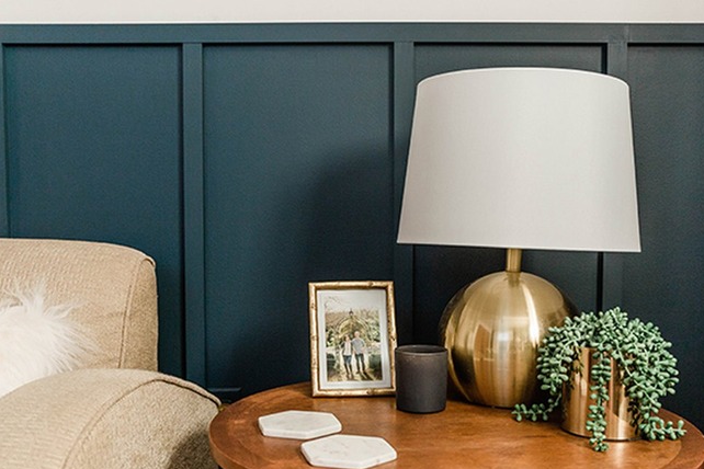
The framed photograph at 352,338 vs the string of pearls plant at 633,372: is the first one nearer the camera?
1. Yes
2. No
2.
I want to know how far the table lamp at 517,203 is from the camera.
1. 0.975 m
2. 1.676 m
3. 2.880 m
2.
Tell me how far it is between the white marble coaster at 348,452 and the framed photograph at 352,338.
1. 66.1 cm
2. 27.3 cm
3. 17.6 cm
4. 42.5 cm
4.
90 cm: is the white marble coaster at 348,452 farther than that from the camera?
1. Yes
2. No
1.
